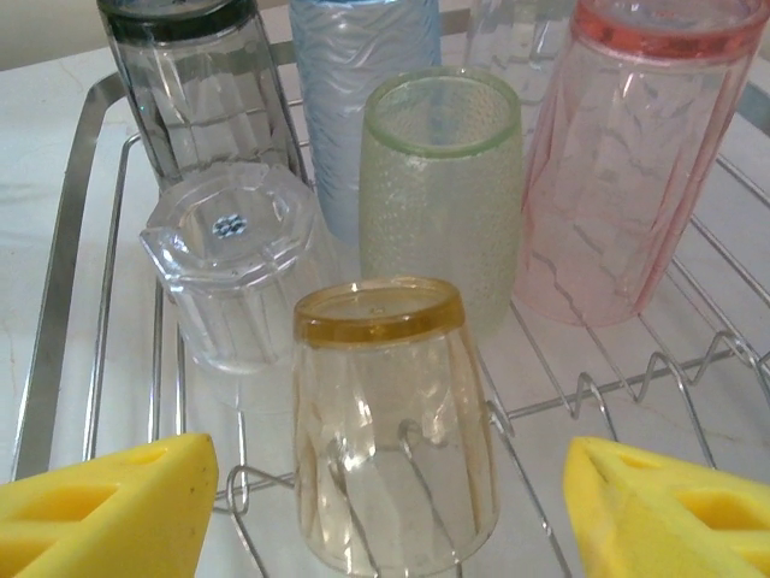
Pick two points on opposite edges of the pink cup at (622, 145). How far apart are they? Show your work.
True size ≈ 6.9 cm
Endpoints: (539, 115), (705, 176)
Size in pixels = √((705 - 539)² + (176 - 115)²) = 177 px
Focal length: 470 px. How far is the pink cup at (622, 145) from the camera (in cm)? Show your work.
Depth = focal length · true size / size in pixels = 470 · 6.9 / 177 = 18.3 cm
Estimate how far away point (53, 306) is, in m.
0.301
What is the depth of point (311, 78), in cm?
21.7
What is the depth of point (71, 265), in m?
0.323
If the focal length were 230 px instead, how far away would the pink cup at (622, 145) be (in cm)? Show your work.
Depth = focal length · true size / size in pixels = 230 · 6.9 / 177 = 9.0 cm
